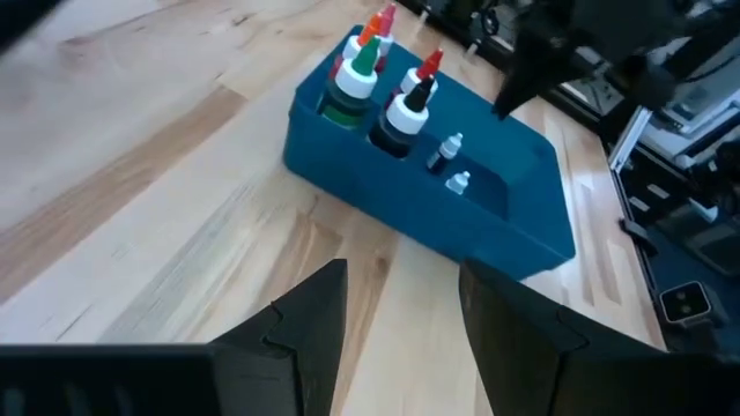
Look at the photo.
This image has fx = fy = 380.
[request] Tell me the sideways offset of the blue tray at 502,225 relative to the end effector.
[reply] Right by 8.8 centimetres.
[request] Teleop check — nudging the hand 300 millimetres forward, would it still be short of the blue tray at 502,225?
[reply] No.
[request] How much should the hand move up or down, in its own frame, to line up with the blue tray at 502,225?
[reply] Down by 5.2 centimetres.
